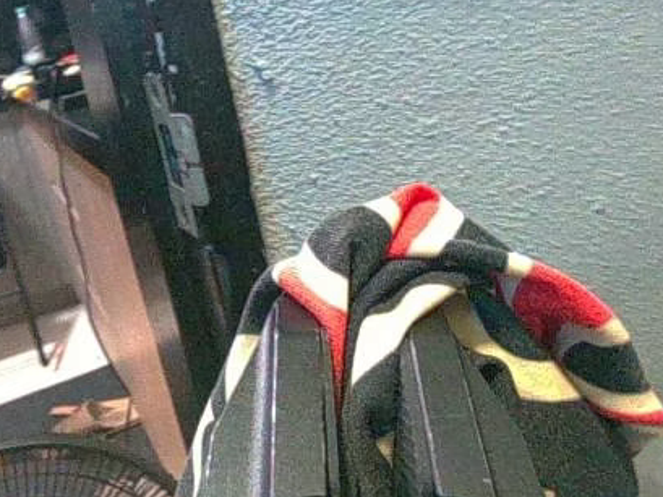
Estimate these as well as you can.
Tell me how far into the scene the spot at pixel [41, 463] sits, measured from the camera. About 22.3 inches.
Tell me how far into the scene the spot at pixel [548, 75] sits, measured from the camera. About 12.7 inches.
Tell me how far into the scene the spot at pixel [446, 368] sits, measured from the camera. About 3.2 inches.
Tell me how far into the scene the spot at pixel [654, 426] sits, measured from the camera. About 4.0 inches.
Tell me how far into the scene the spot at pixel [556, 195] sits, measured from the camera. About 13.7 inches.
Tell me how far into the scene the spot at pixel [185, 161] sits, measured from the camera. About 10.3 inches.
